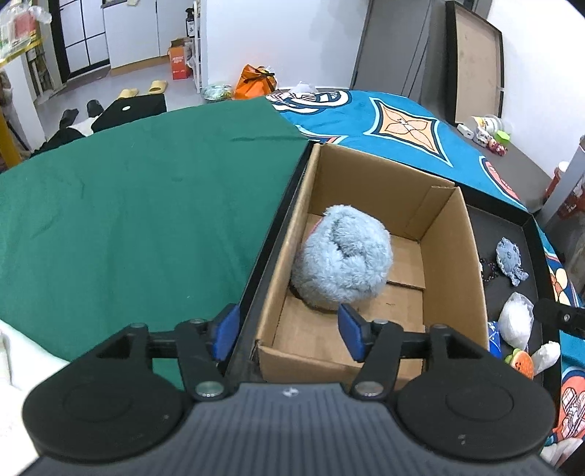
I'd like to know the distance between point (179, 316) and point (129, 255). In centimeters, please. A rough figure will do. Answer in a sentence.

Point (179, 316) and point (129, 255) are 10 centimetres apart.

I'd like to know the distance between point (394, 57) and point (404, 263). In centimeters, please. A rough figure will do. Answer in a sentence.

Point (394, 57) and point (404, 263) are 137 centimetres apart.

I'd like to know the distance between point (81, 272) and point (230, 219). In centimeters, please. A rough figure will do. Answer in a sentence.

Point (81, 272) and point (230, 219) are 20 centimetres apart.

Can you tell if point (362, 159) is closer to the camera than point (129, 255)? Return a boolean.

true

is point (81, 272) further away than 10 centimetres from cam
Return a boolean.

true

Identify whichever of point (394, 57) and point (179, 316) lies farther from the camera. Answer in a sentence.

Seen from the camera, of point (394, 57) and point (179, 316) the further one is point (394, 57).

